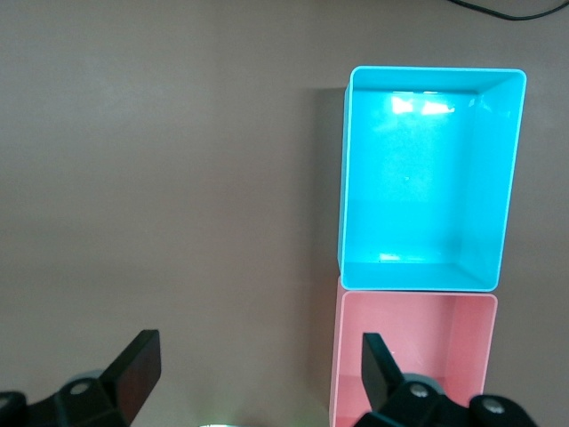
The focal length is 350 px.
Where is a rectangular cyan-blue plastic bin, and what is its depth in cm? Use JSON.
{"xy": [431, 133], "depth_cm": 57.3}
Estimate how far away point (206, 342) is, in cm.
64.4
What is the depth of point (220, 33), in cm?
54.7
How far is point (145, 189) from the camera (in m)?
0.592
